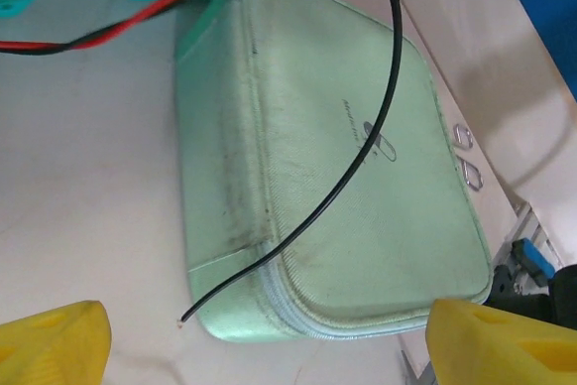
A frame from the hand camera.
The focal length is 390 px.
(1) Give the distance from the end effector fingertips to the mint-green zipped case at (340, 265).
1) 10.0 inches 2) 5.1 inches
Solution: 2
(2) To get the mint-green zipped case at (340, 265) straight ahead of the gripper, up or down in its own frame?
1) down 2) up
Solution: 1
